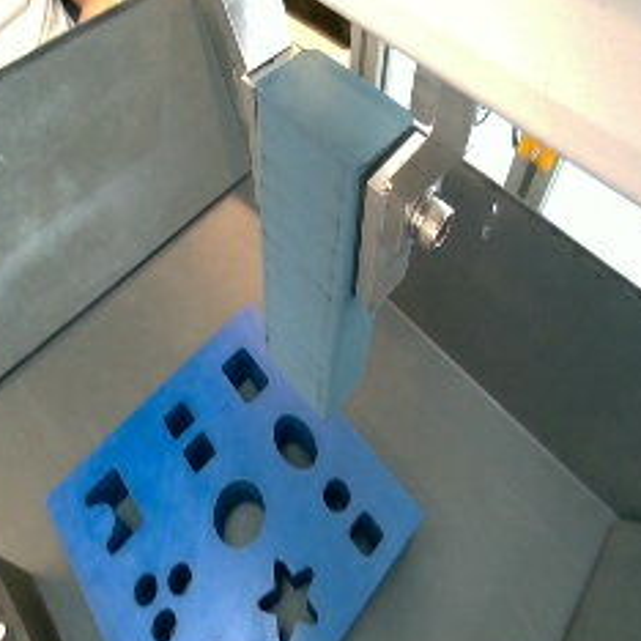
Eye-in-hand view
[request] Point to any bar, then give the depth in inches.
[reply] column 316, row 302, 6 in
